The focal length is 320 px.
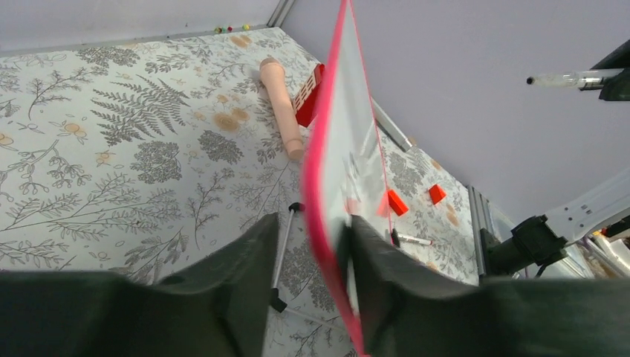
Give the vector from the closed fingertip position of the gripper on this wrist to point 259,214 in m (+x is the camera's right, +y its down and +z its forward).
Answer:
(-0.068, 0.021, 0.244)

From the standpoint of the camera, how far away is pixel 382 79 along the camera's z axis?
876 millimetres

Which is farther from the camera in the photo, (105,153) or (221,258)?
(105,153)

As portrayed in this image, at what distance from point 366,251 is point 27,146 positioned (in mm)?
338

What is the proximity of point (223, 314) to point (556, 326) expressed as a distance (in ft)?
0.177

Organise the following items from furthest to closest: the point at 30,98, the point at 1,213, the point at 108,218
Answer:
the point at 30,98, the point at 108,218, the point at 1,213

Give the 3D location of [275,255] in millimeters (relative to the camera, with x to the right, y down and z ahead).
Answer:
(-17, 30, 132)

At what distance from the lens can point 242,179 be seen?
16.39 inches

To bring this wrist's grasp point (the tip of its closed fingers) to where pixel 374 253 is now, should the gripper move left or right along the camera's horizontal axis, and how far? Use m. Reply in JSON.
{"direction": "right", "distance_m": 0.019}

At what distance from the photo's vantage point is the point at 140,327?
0.133 feet

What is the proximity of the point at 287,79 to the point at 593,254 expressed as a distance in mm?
1379

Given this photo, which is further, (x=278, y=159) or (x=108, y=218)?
(x=278, y=159)

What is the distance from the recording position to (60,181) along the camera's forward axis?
281mm

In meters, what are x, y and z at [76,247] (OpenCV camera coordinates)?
(-0.194, 0.053, 0.256)

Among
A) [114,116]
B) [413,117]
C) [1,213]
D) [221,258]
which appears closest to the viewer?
[221,258]

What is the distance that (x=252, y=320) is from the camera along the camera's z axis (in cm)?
9.0

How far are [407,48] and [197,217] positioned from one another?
0.713 meters

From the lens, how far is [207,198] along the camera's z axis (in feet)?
1.192

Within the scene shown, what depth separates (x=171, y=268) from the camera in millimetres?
288

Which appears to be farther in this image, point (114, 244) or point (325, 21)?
point (325, 21)

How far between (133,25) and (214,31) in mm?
215

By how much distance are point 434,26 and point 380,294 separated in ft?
2.822

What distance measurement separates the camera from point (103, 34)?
1.470 feet

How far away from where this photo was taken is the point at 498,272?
25.52 inches

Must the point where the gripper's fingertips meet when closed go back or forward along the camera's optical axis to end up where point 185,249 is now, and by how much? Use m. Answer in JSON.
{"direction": "forward", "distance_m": 0.159}

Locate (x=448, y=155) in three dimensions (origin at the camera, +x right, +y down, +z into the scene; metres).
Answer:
(0.380, -0.075, 0.918)

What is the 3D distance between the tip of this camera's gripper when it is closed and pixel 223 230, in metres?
0.224
